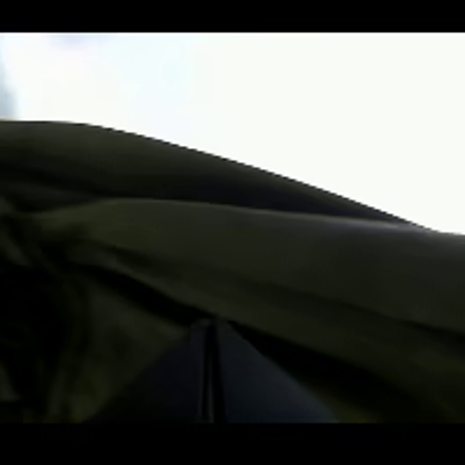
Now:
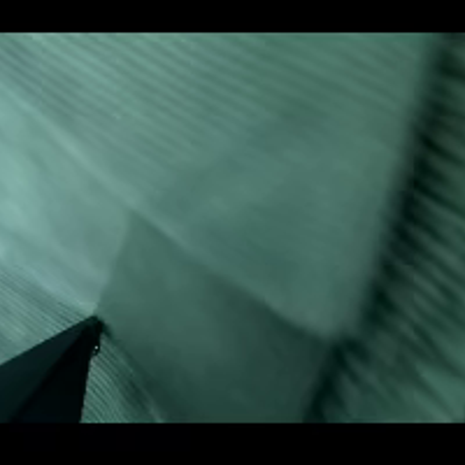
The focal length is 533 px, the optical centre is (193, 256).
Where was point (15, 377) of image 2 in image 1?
on the gripper
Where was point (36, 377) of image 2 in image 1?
on the gripper
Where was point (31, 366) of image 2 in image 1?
on the gripper
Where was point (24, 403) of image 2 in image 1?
on the gripper
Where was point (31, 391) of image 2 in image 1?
on the gripper
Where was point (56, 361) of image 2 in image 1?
on the gripper
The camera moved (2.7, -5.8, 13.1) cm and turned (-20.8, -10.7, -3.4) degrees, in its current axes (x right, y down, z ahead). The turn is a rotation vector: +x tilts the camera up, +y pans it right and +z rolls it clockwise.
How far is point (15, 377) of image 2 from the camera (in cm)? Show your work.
In image 1: it moves with the camera, so can't triangulate
Estimated depth: about 12.2 cm
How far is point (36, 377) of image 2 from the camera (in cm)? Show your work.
In image 1: it moves with the camera, so can't triangulate
Estimated depth: about 12.4 cm
